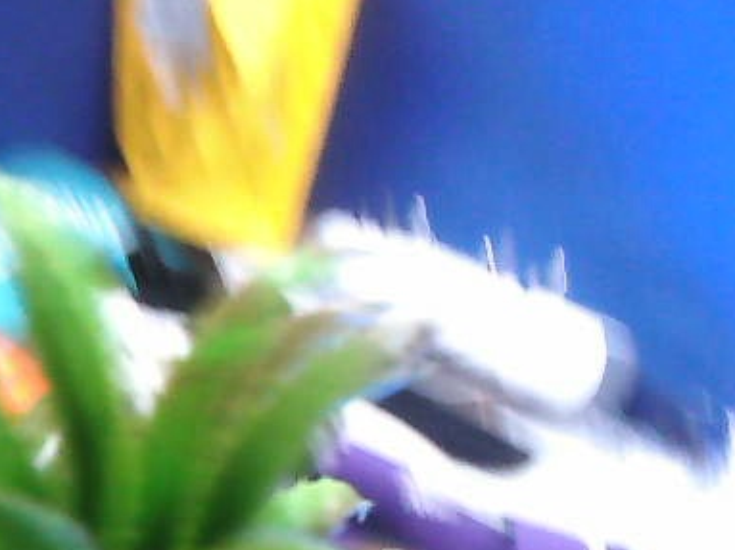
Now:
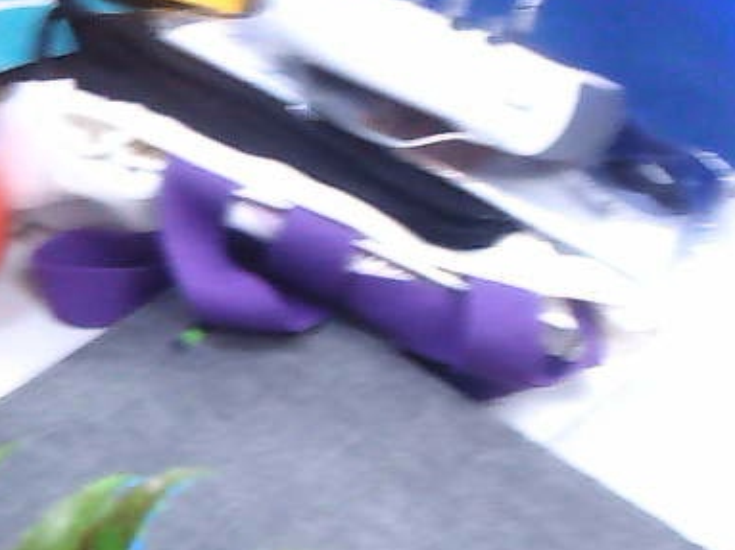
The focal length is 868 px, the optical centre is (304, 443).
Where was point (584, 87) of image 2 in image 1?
[609, 340]
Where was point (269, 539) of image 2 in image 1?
out of view
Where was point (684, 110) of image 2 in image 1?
[682, 359]
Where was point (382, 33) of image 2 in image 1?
[425, 281]
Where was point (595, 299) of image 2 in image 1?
[628, 535]
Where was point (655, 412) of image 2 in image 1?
out of view
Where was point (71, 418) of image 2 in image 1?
out of view
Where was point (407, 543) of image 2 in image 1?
out of view
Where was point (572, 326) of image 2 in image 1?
out of view
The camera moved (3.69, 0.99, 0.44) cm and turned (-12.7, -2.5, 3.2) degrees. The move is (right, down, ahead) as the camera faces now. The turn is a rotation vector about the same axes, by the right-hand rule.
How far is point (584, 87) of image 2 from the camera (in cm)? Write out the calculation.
Match in image 1: (609, 340)
Lens distortion: small
Corrected for the turn = (609, 340) rotated by (12.7, 2.5, -3.2) degrees = (659, 113)
Parallax in x = 659 - 584 = 75 px
Pixels from centre = 659 - 304 = 355 px
Depth = (focal length * move right - pixels from centre * move ahead) / parallax = (868 * 3.69 - 355 * 0.44) / 75 = (3202.92 - 156.2) / 75 = 3046.72 / 75 = 40.6 cm
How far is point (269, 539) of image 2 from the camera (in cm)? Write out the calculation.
Match in image 1: out of view, so can't triangulate
Estimated depth: about 32.7 cm
